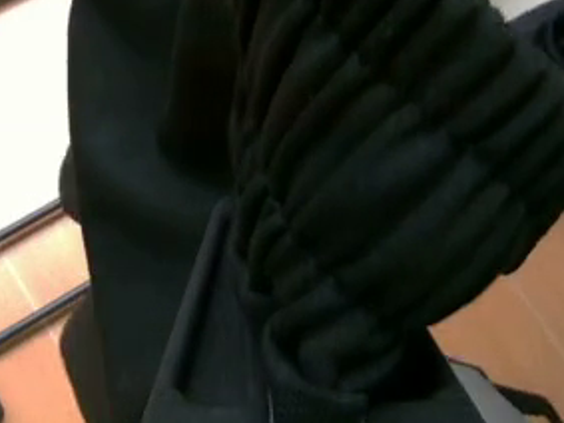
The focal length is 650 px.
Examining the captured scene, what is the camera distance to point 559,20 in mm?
1113

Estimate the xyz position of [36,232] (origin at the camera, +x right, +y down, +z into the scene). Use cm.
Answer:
(-42.8, 3.6, 110.3)

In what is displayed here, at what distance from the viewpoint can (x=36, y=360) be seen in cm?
107.1

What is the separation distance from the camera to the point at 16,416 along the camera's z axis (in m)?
1.050

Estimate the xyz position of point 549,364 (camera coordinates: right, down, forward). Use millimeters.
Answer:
(521, 300, 1303)

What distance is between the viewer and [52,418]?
106.0 cm

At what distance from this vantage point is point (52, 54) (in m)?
1.165

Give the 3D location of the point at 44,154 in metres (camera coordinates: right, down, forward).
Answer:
(-0.418, -0.100, 1.120)

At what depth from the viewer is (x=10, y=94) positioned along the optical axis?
44.52 inches

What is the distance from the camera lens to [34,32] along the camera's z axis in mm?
1167

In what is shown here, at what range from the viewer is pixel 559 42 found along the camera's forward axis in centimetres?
110.3

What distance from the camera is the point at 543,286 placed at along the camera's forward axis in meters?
1.334
